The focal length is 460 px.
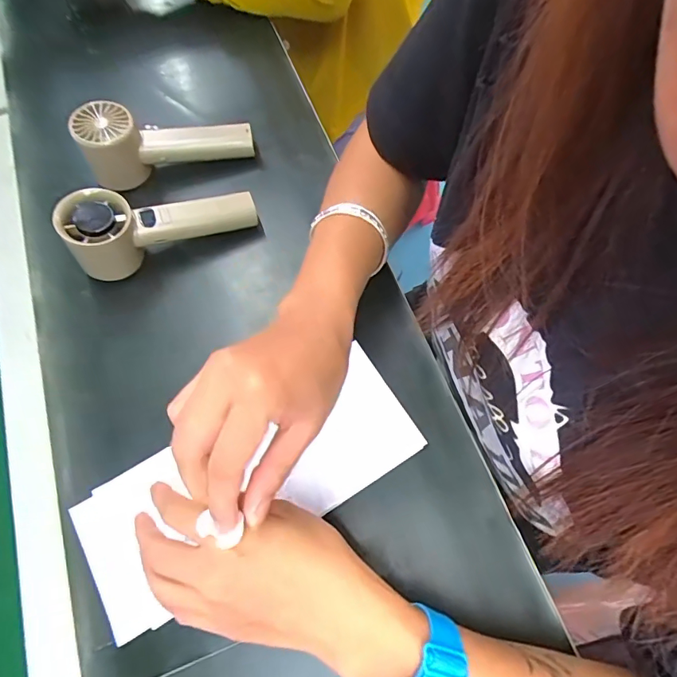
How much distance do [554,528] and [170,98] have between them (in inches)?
25.72

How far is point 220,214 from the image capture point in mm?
410

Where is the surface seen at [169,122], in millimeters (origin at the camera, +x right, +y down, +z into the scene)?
(-243, -310, 655)

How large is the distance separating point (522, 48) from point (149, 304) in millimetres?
338

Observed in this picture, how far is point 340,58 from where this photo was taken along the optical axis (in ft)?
2.07

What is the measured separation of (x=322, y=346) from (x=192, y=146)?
0.29 metres

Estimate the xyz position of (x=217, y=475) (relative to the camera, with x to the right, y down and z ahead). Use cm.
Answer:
(-5.8, 6.6, 22.0)

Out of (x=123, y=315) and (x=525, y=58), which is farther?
(x=123, y=315)

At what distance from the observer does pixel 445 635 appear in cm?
23.4

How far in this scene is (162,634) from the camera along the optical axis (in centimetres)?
30.8

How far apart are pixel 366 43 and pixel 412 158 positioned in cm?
42.2

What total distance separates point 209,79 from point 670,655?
67.4cm

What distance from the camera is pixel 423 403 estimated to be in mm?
370

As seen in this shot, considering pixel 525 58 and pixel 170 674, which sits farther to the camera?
pixel 170 674

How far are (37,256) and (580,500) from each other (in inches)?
18.32

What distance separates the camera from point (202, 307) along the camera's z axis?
409 millimetres

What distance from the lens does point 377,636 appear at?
0.759 ft

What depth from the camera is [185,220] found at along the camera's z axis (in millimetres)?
398

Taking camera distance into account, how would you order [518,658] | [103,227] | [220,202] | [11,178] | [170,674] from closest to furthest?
[518,658], [170,674], [103,227], [220,202], [11,178]

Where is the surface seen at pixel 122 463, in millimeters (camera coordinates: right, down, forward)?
(-167, 97, 352)

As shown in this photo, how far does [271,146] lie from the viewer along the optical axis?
1.500 feet

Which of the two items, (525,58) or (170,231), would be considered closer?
(525,58)

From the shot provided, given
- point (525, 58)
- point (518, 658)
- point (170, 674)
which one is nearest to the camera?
point (525, 58)
